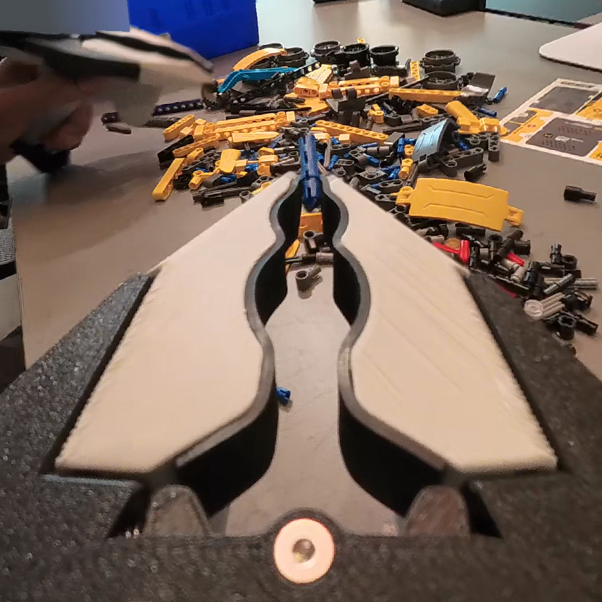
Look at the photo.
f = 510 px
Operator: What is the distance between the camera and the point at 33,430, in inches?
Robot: Its depth is about 2.9 inches.
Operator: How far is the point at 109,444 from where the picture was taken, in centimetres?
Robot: Roughly 7.1 centimetres from the viewpoint.
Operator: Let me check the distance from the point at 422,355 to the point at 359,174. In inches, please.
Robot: Straight line: 10.7 inches.
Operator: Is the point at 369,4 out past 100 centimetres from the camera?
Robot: No
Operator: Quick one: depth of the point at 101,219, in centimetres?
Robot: I'd estimate 35.8 centimetres.
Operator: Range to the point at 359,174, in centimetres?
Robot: Depth: 33.5 centimetres.
